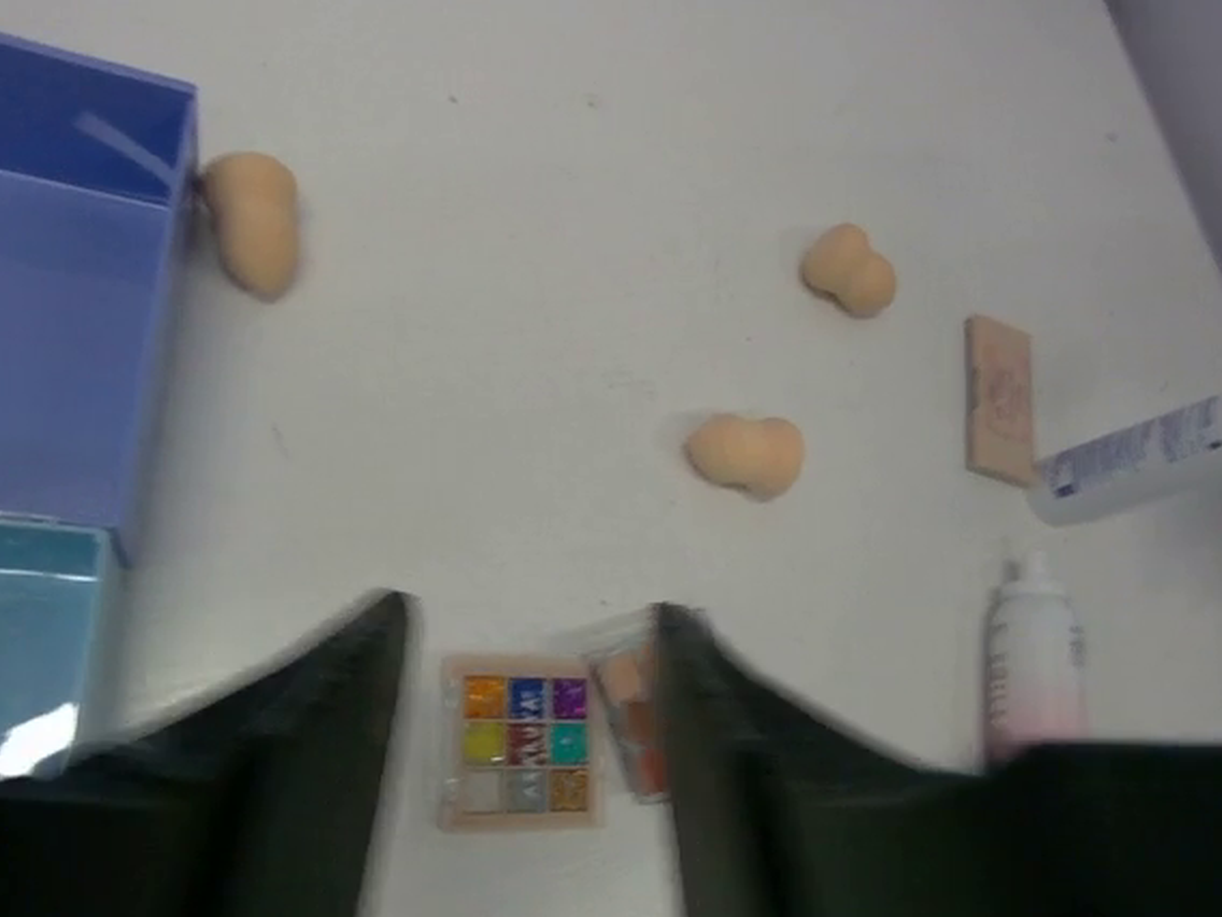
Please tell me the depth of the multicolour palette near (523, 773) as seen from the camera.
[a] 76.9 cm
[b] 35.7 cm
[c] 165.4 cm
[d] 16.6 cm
b
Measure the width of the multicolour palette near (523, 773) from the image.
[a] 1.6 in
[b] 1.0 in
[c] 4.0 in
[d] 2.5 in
d
